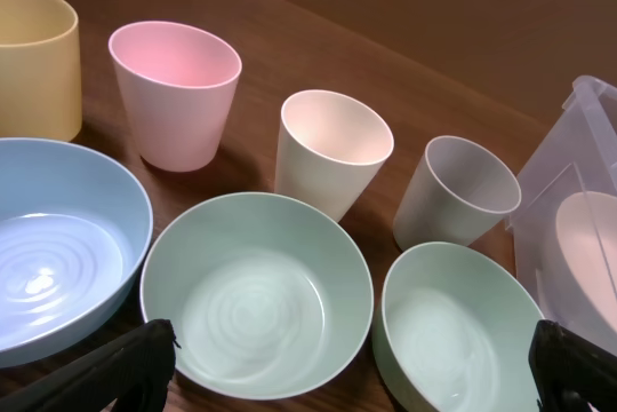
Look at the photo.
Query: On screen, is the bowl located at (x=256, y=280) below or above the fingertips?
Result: Above
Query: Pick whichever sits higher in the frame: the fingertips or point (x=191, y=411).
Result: The fingertips
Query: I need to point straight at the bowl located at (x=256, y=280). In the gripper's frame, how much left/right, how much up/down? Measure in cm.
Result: Left: 6.4 centimeters, down: 7.8 centimeters
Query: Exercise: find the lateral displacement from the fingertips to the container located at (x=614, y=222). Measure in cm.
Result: Right: 16.4 centimeters
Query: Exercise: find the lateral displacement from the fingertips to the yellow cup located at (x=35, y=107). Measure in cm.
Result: Left: 19.2 centimeters
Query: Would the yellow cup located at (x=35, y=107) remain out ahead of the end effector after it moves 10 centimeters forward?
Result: Yes
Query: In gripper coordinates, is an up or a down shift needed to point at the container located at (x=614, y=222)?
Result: Down
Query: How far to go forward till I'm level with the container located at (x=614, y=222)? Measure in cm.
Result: 13.4 centimeters
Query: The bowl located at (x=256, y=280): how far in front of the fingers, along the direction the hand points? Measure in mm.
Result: 125 millimeters
